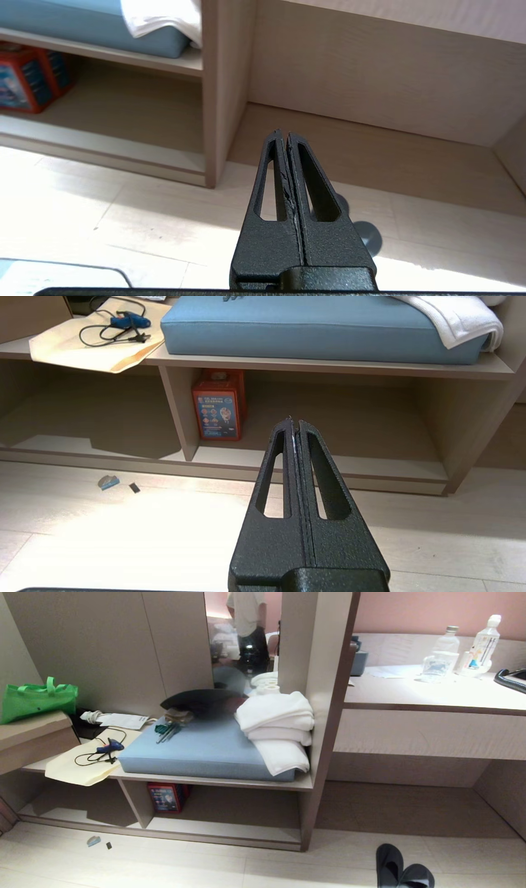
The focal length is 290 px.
<question>Let me know whether the red box at [218, 404] is farther from the camera than 200 centimetres. Write 1 for yes and 0 for no.</question>
<answer>0</answer>
<question>I need to know: is the spot at pixel [505, 341] over 32 centimetres from the camera? Write 1 for yes and 0 for no.</question>
<answer>1</answer>
<question>If I'm looking through this camera, how far away is the spot at pixel [318, 377]? (Unit: centimeters) Digits only.</question>
<answer>120.2</answer>
<question>Okay, the spot at pixel [54, 529] versus the spot at pixel [380, 436]: which one's closer to the camera?</question>
<answer>spot at pixel [54, 529]</answer>
<question>Could you work out the distance between the spot at pixel [505, 341] and the red box at [218, 404]? (Unit: centimeters) Digits only.</question>
<answer>72.9</answer>
<question>Can you tell how far the spot at pixel [412, 503] is from the camera? (Unit: centimeters) Digits only.</question>
<answer>87.0</answer>
<question>How far from the camera would you say the spot at pixel [174, 372] is? (Unit: centimeters) Digits only.</question>
<answer>75.0</answer>
<question>Say the depth of the spot at pixel [461, 585]. (Unit: centimeters) Digits only.</question>
<answer>69.4</answer>
